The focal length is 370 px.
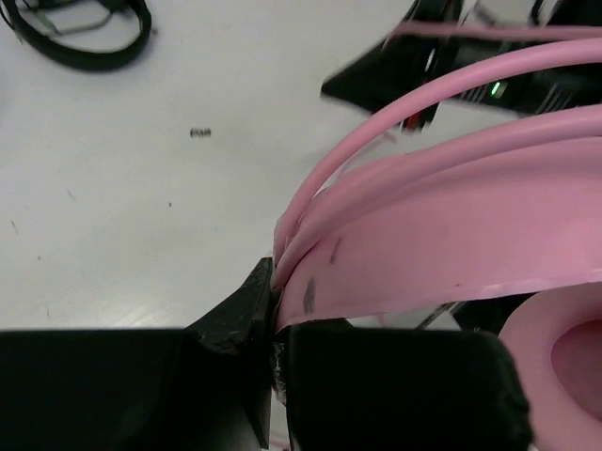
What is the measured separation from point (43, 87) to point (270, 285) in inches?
19.47

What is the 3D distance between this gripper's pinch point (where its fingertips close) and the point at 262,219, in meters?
0.342

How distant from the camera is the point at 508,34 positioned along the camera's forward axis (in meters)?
0.261

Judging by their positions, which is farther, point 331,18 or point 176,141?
point 331,18

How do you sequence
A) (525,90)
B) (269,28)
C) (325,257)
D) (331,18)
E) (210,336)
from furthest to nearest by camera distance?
(331,18)
(269,28)
(525,90)
(325,257)
(210,336)

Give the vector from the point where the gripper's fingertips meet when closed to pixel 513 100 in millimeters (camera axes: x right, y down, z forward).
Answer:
(165, -113, 125)

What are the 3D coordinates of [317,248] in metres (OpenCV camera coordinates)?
(0.004, 0.005, 0.098)

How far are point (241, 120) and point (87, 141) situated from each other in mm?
196

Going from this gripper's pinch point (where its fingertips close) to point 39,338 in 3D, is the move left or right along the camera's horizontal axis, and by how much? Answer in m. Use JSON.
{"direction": "left", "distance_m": 0.018}

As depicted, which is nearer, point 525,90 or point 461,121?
point 525,90

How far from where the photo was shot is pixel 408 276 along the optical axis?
7.8 cm

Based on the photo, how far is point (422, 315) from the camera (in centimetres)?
52.0

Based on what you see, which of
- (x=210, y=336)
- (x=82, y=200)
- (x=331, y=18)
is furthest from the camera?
(x=331, y=18)

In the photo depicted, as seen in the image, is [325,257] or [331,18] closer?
[325,257]

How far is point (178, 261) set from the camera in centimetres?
44.0

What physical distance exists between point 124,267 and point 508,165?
1.390 feet

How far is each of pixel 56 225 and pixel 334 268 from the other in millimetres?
427

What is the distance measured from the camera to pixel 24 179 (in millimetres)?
414

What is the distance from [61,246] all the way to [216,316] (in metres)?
0.403

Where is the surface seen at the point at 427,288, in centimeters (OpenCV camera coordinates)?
(2.6, 1.2, 7.5)

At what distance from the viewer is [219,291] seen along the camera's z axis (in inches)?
17.53

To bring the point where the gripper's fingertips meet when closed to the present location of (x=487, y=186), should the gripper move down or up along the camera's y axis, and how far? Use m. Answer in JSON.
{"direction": "up", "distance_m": 0.026}

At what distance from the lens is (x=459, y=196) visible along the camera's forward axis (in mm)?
82

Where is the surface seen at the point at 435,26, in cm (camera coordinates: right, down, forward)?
(9.4, -14.2, 25.7)

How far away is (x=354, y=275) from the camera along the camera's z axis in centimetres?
8.5

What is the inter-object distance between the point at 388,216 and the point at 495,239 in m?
0.024

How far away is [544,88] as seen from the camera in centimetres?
26.3
